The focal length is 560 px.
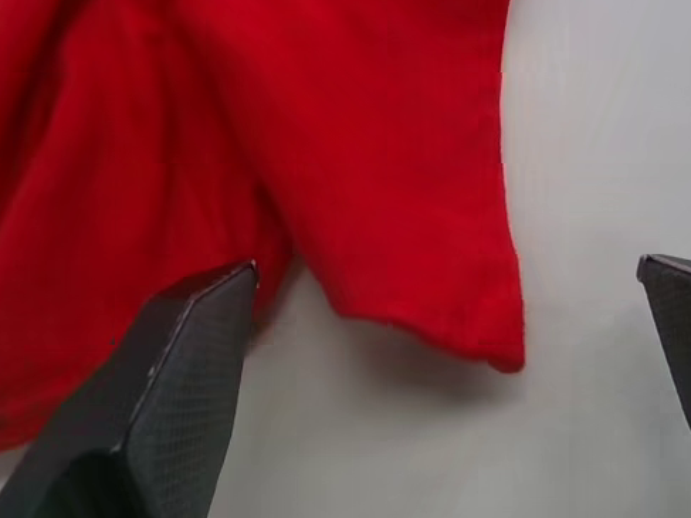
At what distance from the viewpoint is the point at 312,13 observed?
0.118 meters

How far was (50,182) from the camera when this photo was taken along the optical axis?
107 mm

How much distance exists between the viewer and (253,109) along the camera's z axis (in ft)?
0.343

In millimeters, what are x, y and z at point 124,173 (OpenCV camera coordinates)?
(-43, -17, 111)

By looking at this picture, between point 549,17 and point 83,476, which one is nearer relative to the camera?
point 83,476

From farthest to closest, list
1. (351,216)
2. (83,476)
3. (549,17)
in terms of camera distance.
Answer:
(549,17)
(351,216)
(83,476)

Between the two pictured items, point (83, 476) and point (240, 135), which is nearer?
point (83, 476)

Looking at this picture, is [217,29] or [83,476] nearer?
[83,476]

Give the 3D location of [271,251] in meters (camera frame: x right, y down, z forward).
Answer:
(-0.014, -0.001, 0.110)

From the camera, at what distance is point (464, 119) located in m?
0.115

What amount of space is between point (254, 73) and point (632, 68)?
8.8 cm

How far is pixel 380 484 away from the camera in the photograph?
0.104 metres

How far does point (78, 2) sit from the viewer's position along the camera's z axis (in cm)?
12.4

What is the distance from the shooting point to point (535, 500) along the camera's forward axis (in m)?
0.099

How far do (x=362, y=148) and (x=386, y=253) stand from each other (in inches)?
0.88

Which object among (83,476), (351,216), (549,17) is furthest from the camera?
(549,17)

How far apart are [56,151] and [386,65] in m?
0.067

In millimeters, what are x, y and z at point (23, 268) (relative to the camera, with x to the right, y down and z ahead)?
(-57, 2, 102)

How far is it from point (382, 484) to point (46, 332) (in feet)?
0.217

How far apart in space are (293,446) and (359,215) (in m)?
0.046

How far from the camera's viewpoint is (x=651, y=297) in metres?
0.090

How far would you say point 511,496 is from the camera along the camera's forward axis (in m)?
0.100
